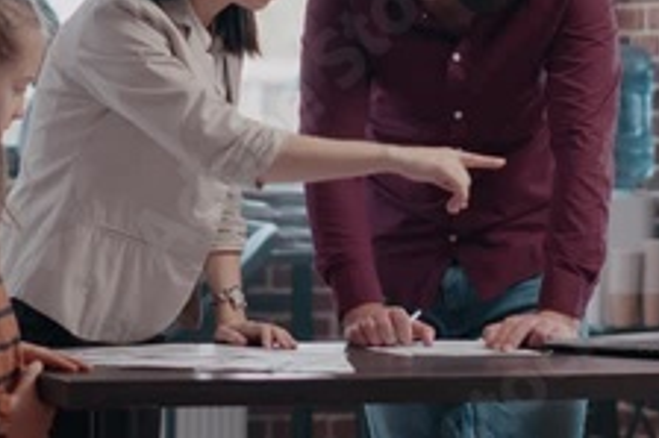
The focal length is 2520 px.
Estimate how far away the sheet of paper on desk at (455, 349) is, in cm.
322.4
